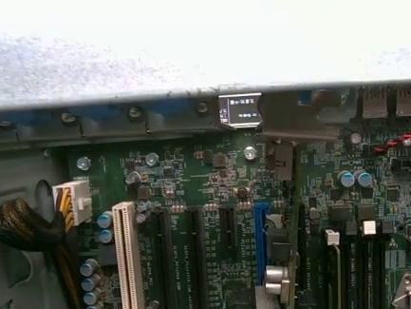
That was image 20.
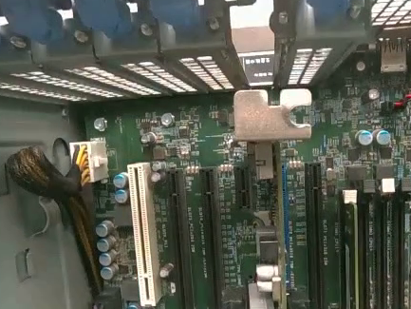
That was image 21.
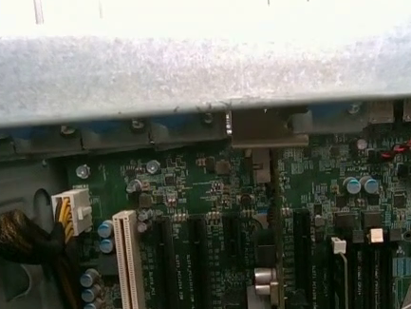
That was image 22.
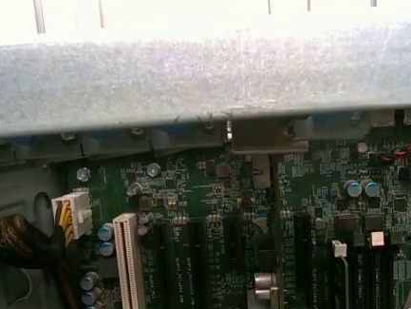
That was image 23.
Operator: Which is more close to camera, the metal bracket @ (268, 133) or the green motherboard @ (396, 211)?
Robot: the metal bracket
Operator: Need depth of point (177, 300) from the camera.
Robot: 223 mm
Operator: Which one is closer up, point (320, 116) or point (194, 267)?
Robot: point (320, 116)
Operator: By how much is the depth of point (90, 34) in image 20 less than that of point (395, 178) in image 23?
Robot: 131 mm
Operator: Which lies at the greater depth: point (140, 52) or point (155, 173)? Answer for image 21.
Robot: point (155, 173)
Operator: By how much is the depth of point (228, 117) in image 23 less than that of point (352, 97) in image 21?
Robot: 143 mm
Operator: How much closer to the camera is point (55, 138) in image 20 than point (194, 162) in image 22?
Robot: 100 mm
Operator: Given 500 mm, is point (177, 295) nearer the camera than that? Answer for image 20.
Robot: yes
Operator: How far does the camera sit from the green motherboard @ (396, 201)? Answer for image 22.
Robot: 205 mm
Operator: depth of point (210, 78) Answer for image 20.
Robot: 72 mm
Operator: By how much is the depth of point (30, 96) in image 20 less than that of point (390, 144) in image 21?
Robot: 130 mm
